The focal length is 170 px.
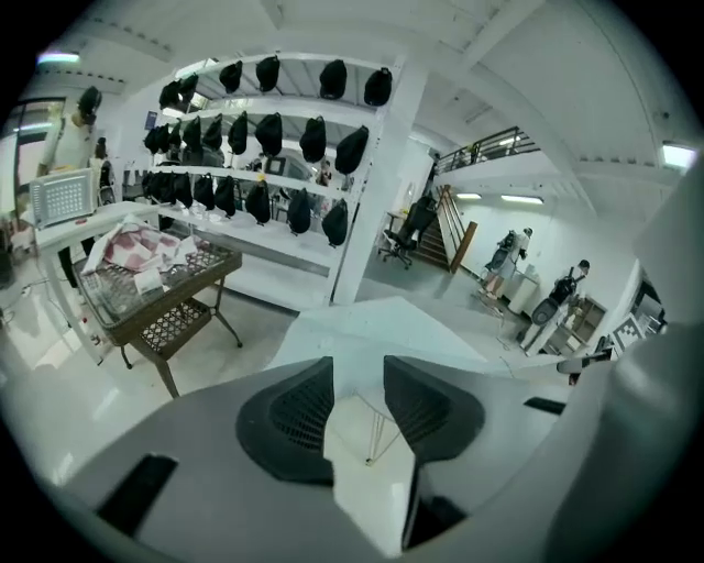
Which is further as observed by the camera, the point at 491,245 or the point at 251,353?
the point at 491,245

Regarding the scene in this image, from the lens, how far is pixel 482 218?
409.8cm

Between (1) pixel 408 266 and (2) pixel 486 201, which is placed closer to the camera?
(1) pixel 408 266

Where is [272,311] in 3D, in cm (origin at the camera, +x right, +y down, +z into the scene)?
(-68.0, 27.3, 128.5)

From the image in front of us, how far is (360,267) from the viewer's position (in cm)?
156.9

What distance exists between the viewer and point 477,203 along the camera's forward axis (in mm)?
4322

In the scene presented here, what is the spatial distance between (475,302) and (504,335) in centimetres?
75.2

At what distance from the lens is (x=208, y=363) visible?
0.727 metres

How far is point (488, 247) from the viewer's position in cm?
374.5

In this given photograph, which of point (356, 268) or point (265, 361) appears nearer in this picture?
point (265, 361)

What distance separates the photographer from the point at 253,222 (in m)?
1.243

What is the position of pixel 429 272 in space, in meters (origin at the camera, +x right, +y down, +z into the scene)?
(1.379, -0.126, 2.890)

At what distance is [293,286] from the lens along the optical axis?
1.411 metres

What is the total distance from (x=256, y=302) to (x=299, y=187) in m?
1.009

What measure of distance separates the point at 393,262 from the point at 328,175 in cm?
278.0

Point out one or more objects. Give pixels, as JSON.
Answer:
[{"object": "tablecloth", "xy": [385, 331]}]

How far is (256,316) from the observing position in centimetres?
118.3

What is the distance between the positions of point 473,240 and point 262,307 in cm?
555.4
